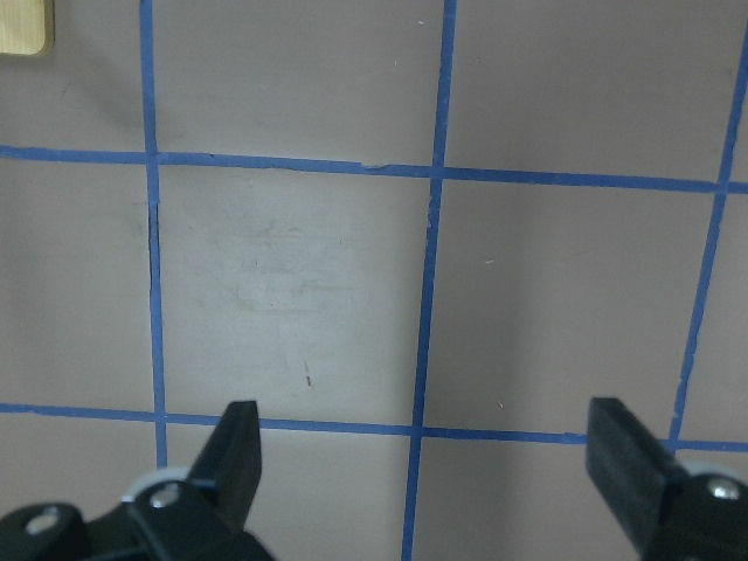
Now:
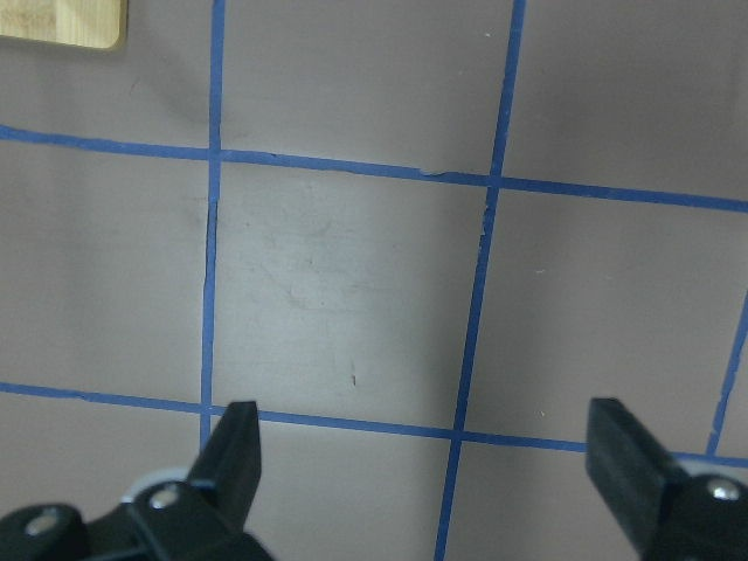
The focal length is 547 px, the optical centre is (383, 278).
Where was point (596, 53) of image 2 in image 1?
[532, 36]
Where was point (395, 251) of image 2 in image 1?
[342, 248]
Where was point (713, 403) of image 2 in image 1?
[674, 387]
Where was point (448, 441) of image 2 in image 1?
[407, 437]
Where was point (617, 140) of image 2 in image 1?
[559, 124]
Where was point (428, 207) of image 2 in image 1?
[372, 201]
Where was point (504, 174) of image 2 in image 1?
[447, 164]
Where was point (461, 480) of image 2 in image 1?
[423, 477]
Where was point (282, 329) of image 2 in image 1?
[232, 332]
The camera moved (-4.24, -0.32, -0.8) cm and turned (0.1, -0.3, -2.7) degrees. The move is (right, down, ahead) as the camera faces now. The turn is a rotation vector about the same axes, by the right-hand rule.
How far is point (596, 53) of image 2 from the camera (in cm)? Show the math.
Match in image 1: (532, 36)
Lens distortion: small
Corrected for the turn = (532, 36) rotated by (-0.1, 0.3, 2.7) degrees = (546, 44)
Parallax in x = 546 − 596 = -50 px
Pixels from centre = 546 − 383 = 163 px
Depth = (focal length × move right − pixels from centre × move ahead) / parallax = (547 × (-4.24) − 163 × (-0.8)) / (-50) = (-2319.28 − (-130.4)) / (-50) = -2188.88 / (-50) = 43.8 cm
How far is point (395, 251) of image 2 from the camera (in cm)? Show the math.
Match in image 1: (342, 248)
Lens distortion: small
Corrected for the turn = (342, 248) rotated by (-0.1, 0.3, 2.7) degrees = (346, 247)
Parallax in x = 346 − 395 = -49 px
Pixels from centre = 346 − 383 = -37 px
Depth = (focal length × move right − pixels from centre × move ahead) / parallax = (547 × (-4.24) − (-37) × (-0.8)) / (-49) = (-2319.28 − 29.6) / (-49) = -2348.88 / (-49) = 47.9 cm
